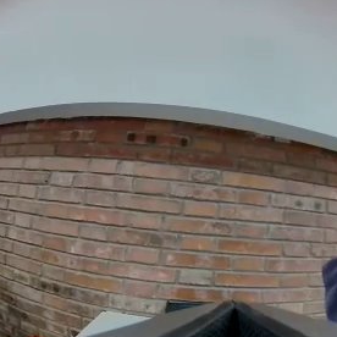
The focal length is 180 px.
Prompt: How far away does pixel 176,271 sit from the point where this was shot?
[A] 22.1 inches [B] 45.7 inches
Response: A

Prompt: How far away from the viewer does pixel 76,255 sit?
[A] 25.4 inches [B] 16.2 inches
Response: A

Prompt: Compute the depth of pixel 286,199 in camera coordinates.
[A] 22.0 inches [B] 14.6 inches
Response: A

Prompt: Can you tell if pixel 100,280 is more than 10 inches away from the camera?
[A] Yes [B] No
Response: A

Prompt: Report the depth value at pixel 210,221.
[A] 12.1 inches [B] 23.2 inches
Response: B

Prompt: Work out how far pixel 283,214 is from the camera's viewpoint.
[A] 45.5 inches [B] 21.5 inches [C] 96.4 inches
Response: B

Prompt: Find out if pixel 180,275 is farther than 10 inches from the camera
[A] No [B] Yes
Response: B

